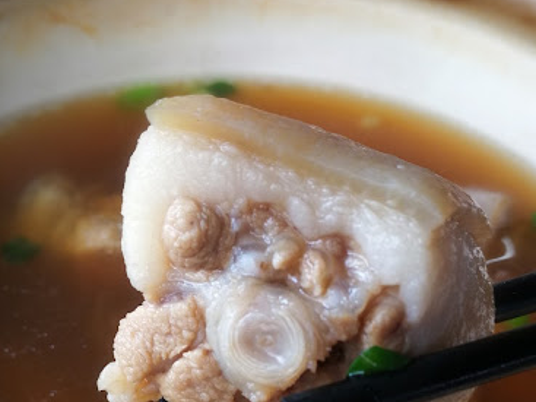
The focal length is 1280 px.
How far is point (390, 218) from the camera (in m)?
0.153
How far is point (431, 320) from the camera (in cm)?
15.5
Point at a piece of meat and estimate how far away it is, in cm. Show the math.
Position in the image: (286, 271)
Edge pixels: (123, 215), (488, 332)
Apparent span = sqrt((488 - 123)**2 + (332 - 215)**2) = 383 px
True span ~ 4.7 cm
Distance from the camera = focal length * true span / apparent span = 1280 * 4.7 / 383 = 15.7 cm
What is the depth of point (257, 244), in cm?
15.9
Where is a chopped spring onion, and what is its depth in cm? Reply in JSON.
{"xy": [376, 366], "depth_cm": 15.3}
